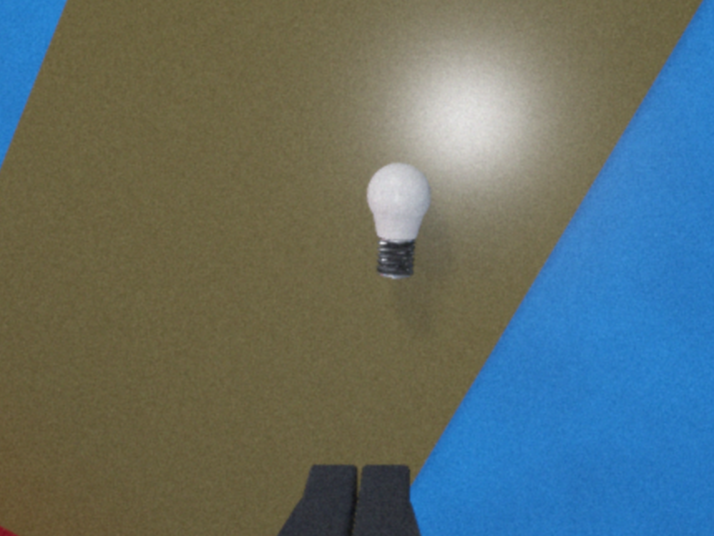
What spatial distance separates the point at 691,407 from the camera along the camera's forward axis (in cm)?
32.3

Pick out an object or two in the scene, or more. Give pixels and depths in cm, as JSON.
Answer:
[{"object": "bulb", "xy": [397, 216], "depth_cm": 29.8}]

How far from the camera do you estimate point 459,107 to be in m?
0.307

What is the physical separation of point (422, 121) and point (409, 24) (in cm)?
4.2

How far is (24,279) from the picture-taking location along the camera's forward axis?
365 mm

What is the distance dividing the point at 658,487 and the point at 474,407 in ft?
0.306

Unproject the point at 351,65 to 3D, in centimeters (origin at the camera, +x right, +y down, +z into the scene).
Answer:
(-0.2, -8.8, 31.1)

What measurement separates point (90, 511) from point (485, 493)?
0.664 ft

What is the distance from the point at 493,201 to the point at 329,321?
0.310 feet

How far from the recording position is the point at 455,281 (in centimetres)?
32.6

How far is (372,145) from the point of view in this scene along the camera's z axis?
318mm

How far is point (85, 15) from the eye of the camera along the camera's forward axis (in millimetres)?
327

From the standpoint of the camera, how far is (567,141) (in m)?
0.302

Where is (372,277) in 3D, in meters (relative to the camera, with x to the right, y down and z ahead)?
(0.008, 0.004, 0.333)

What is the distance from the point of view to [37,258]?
361 mm
